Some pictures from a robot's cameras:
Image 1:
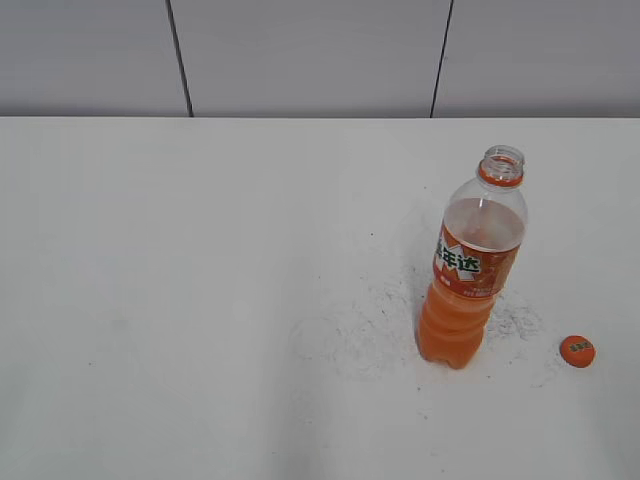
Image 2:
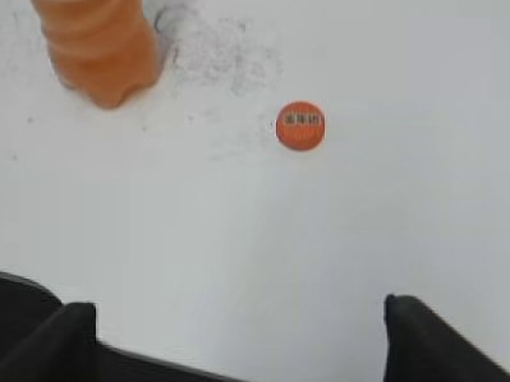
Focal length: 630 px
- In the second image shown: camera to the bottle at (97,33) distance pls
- 0.324 metres
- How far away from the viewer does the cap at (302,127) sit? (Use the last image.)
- 0.364 metres
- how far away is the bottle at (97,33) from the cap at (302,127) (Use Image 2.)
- 0.123 metres
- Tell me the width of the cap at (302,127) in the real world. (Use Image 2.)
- 0.029 metres
